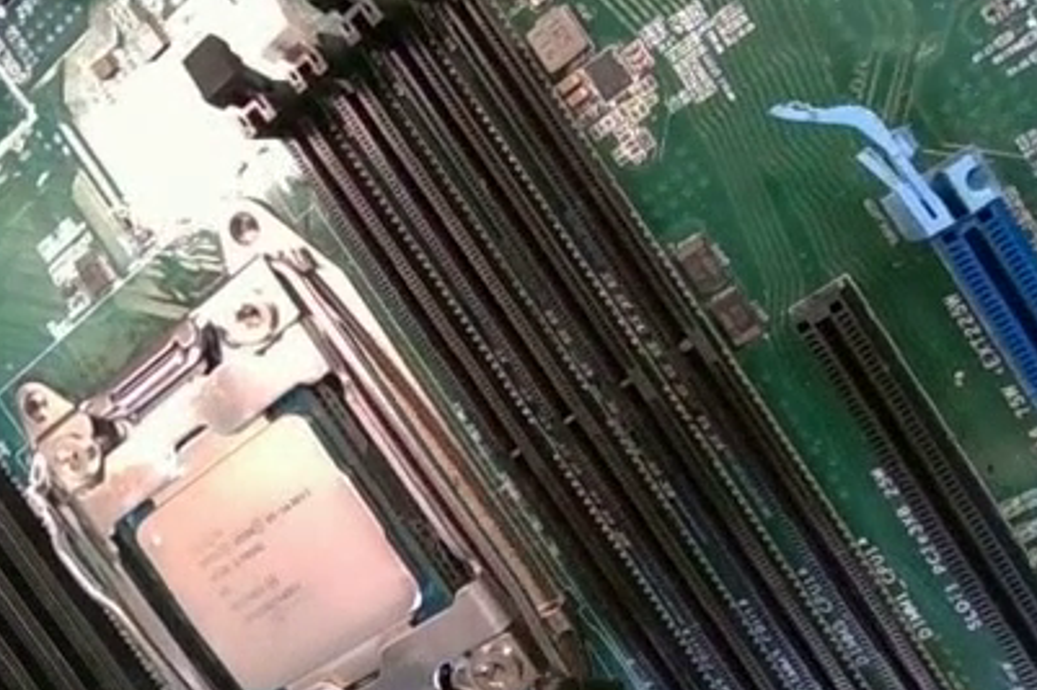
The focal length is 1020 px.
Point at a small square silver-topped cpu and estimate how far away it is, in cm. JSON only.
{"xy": [272, 554], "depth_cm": 17.1}
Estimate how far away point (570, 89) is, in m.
0.143
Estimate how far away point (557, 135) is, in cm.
14.3
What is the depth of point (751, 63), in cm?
13.6
